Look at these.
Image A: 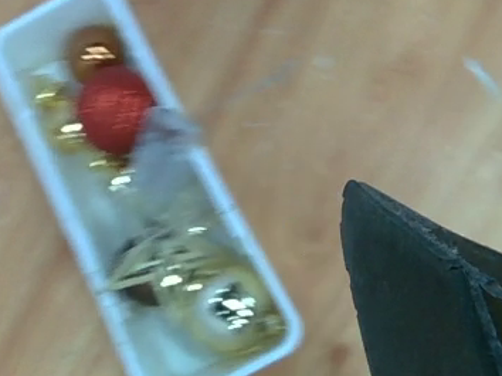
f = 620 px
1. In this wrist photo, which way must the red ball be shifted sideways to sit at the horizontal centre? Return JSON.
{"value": "right"}
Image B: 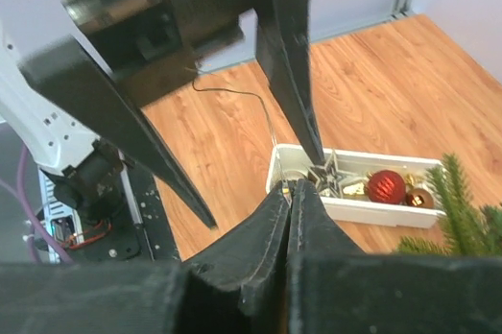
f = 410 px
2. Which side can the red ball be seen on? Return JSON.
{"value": "right"}
